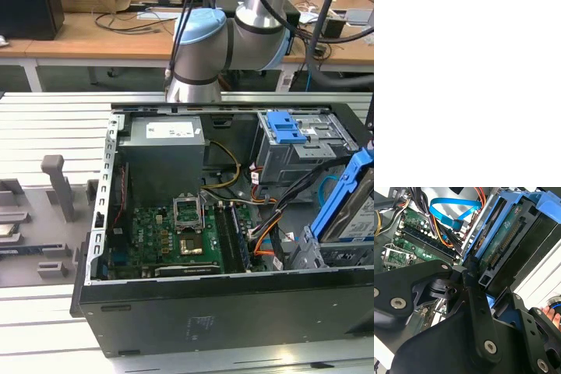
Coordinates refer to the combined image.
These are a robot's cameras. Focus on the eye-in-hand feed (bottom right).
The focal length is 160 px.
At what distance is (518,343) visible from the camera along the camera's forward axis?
79 mm

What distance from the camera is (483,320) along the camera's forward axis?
74 millimetres

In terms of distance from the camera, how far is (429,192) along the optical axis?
339 millimetres

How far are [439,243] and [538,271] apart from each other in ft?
0.886

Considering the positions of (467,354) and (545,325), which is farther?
(545,325)

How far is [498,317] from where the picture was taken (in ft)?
0.395

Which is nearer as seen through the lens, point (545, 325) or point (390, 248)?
point (545, 325)

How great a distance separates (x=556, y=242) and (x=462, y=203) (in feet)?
0.487

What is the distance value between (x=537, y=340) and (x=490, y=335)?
1.13 inches

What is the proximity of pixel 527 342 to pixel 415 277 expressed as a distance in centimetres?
6.7

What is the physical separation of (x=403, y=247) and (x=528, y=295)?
36.9 centimetres

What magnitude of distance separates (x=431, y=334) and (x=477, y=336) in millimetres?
19

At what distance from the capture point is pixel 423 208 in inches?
11.20

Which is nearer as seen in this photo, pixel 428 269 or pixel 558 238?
pixel 428 269

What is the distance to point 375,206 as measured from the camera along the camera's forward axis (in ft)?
0.784

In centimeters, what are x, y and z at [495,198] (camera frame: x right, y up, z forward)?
(3.7, 10.8, 20.0)

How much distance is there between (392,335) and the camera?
65 millimetres

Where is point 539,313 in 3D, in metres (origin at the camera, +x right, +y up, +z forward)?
(0.054, -0.025, 0.112)

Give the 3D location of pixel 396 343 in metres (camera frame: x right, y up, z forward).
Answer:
(-0.028, -0.025, 0.063)

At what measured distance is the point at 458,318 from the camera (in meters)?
0.079

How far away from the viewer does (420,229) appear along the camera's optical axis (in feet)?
1.171

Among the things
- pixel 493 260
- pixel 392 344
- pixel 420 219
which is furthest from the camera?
pixel 420 219

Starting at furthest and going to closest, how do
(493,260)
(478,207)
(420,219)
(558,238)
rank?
(420,219)
(478,207)
(558,238)
(493,260)
